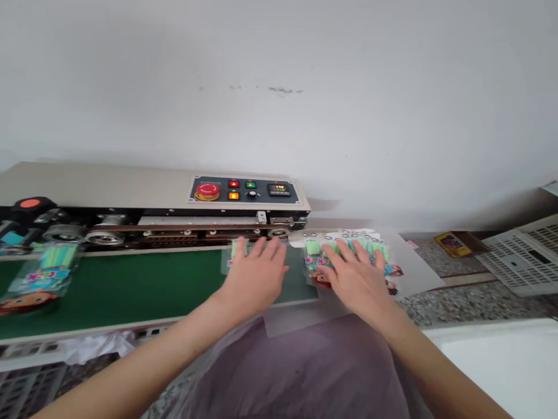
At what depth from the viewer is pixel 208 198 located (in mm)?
356

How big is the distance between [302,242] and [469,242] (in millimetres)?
1612

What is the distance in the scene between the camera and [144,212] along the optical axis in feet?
1.114

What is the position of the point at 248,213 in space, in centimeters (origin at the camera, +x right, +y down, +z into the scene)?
(-6.3, 1.1, 37.4)

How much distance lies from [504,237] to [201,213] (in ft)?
5.928

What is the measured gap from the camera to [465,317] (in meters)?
0.902

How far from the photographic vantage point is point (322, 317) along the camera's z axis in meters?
0.302

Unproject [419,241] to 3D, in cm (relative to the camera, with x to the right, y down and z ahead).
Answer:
(99.5, 30.2, 126.7)

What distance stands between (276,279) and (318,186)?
732 mm

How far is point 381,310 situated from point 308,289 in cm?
13.8

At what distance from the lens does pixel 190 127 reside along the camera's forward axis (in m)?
0.479

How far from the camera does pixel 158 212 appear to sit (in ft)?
1.105

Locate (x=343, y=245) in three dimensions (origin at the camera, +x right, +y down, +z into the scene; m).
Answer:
(0.129, 0.095, 0.358)

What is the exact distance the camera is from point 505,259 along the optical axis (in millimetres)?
1160

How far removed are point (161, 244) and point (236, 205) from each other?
0.600 feet

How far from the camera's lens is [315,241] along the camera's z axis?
0.407 metres

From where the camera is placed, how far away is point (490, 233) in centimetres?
127.5
